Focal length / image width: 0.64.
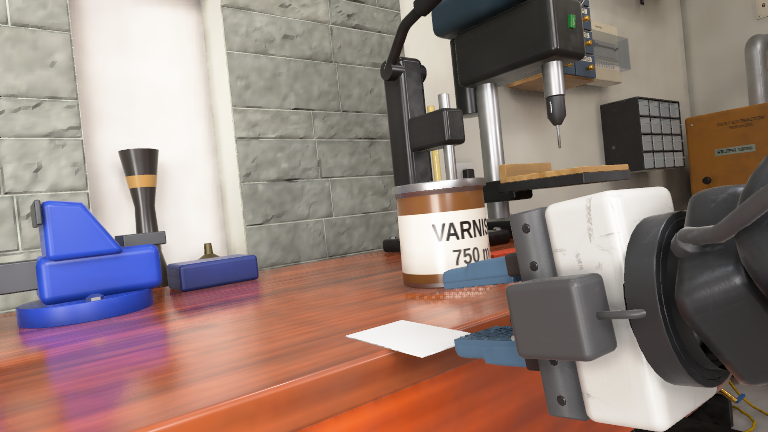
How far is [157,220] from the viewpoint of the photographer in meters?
1.145

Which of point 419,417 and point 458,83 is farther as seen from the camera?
point 458,83

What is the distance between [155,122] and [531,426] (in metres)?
1.062

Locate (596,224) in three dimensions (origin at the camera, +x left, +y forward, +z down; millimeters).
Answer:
(-87, 202, 3)

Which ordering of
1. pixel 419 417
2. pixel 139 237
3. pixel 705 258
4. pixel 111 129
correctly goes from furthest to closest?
pixel 111 129 → pixel 139 237 → pixel 419 417 → pixel 705 258

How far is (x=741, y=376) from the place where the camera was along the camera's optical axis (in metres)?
0.185

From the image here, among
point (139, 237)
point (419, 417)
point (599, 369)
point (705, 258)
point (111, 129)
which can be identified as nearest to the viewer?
point (705, 258)

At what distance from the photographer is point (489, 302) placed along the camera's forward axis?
1.424 ft

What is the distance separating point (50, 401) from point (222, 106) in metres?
0.982

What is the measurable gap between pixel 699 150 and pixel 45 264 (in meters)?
2.526

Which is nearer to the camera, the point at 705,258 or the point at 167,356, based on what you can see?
the point at 705,258

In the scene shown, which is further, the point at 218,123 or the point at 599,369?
the point at 218,123

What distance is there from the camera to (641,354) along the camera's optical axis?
0.191 meters

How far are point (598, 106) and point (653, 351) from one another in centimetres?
217.1

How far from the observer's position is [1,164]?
2.850 feet

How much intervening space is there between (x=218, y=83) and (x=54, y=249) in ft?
2.390

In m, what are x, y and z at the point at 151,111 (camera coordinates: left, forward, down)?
(0.541, 1.149, -0.243)

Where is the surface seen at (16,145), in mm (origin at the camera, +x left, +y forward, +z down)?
(655, 880, -126)

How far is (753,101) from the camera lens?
228.6 centimetres

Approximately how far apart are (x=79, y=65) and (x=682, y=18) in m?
2.909

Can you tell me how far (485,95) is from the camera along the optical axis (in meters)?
1.164

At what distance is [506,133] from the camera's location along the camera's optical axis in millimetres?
1736

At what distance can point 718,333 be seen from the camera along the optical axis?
0.172 m
